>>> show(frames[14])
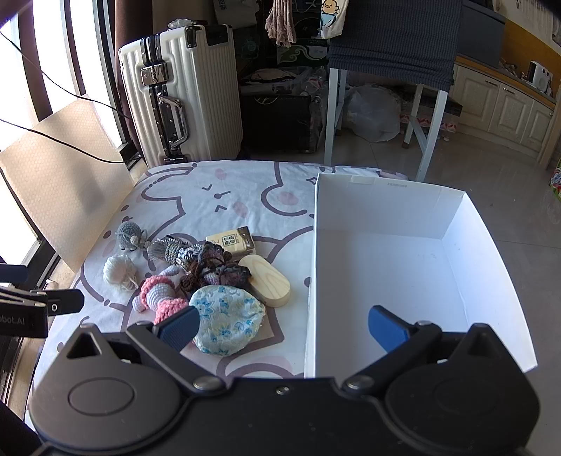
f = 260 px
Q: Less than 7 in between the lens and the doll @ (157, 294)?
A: Nope
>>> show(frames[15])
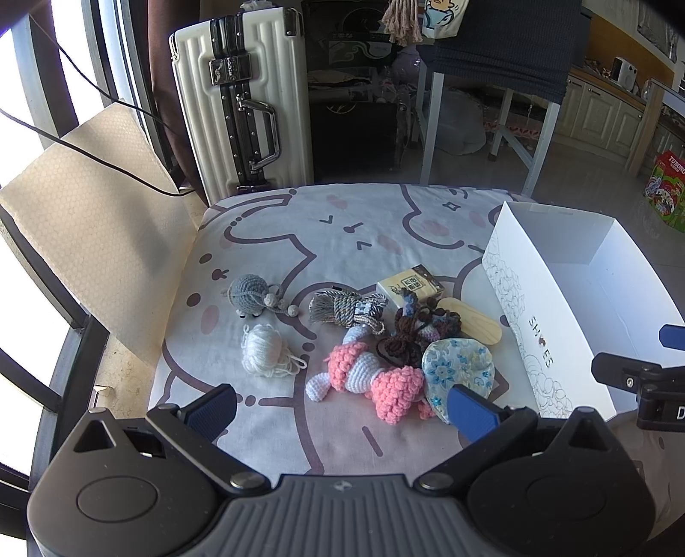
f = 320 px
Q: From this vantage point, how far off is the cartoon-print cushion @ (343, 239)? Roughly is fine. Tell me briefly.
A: Around 19 in.
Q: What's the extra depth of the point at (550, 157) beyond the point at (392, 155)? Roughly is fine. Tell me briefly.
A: Something like 10 in.
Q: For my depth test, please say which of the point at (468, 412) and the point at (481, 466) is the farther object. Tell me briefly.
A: The point at (468, 412) lies farther out.
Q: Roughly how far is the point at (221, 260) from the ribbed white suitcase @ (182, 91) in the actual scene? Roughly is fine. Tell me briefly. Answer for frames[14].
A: Approximately 17 in.
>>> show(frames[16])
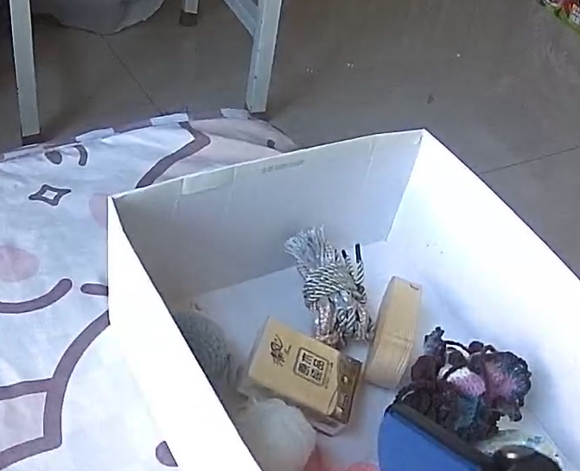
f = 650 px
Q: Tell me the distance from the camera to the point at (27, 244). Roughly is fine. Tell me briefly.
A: 19 in or so.
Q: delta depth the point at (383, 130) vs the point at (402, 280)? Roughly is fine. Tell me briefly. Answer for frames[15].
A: That's about 16 in.
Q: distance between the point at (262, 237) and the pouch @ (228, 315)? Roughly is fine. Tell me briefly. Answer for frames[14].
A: approx 7 in
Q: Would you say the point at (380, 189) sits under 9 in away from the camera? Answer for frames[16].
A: Nope
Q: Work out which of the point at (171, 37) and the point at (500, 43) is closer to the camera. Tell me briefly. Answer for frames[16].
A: The point at (171, 37), by the look of it.
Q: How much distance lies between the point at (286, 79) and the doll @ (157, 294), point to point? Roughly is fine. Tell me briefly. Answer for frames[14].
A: roughly 36 in
